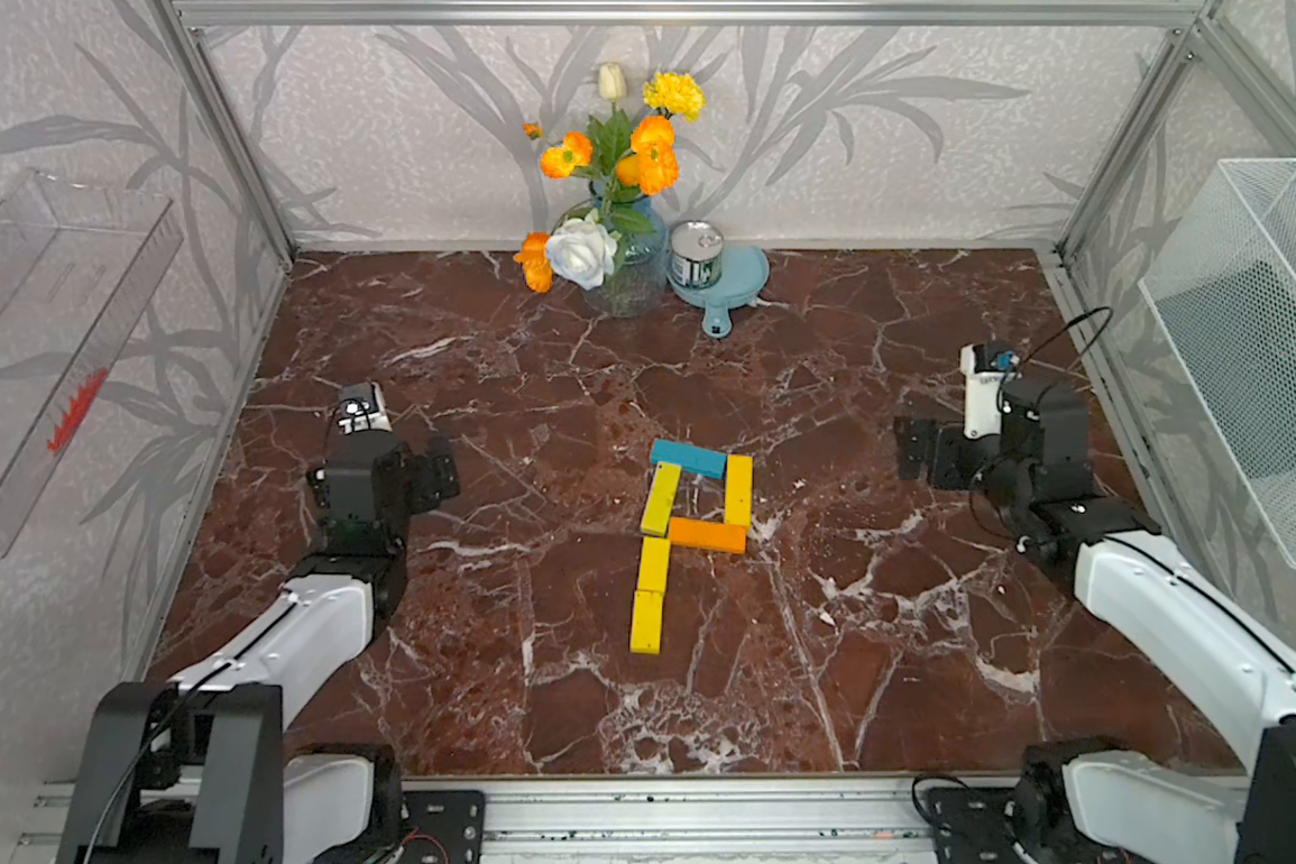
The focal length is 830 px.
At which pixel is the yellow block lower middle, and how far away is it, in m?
(655, 551), 0.917 m
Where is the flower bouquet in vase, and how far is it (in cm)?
(609, 249), 84.8 cm
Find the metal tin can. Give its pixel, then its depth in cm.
(698, 247), 116.2 cm
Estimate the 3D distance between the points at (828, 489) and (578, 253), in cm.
41.9
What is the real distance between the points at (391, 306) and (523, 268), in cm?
36.1
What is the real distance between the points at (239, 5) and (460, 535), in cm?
66.3
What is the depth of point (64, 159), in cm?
82.0
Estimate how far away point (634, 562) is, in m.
0.915
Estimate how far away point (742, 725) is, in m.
0.817
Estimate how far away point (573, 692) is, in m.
0.839
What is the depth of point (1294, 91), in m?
0.864
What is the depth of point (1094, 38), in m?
1.016
